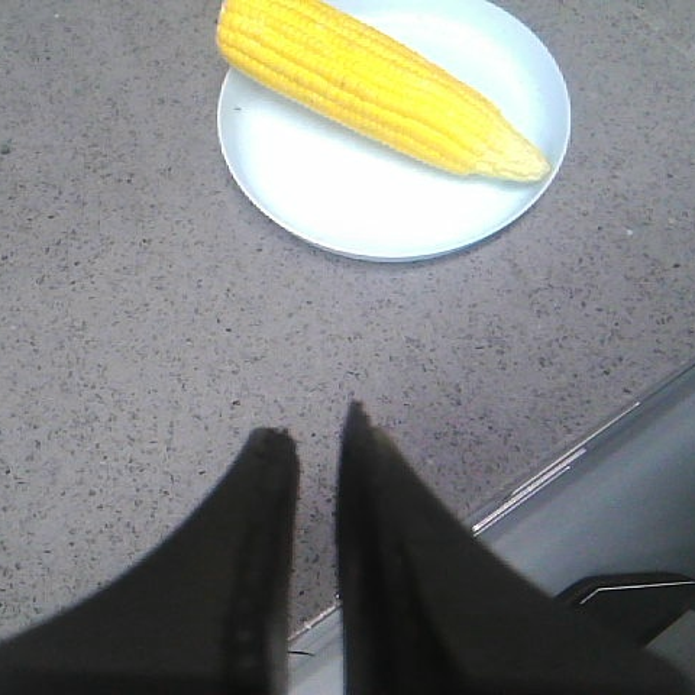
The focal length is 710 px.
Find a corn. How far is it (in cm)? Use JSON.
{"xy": [306, 49], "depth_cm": 34.5}
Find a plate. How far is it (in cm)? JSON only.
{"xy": [356, 199], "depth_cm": 36.6}
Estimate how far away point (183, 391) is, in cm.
33.0
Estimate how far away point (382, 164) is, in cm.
37.4
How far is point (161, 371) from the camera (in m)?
0.335
